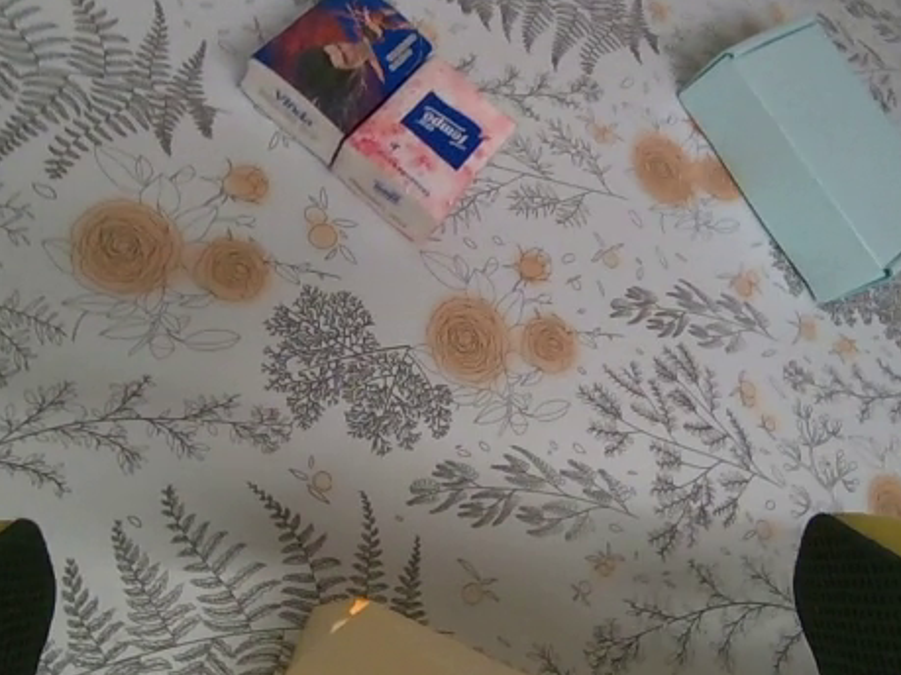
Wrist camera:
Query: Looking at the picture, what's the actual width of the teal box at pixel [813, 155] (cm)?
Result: Roughly 15.2 centimetres.
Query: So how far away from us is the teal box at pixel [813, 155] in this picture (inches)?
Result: Approximately 16.5 inches.
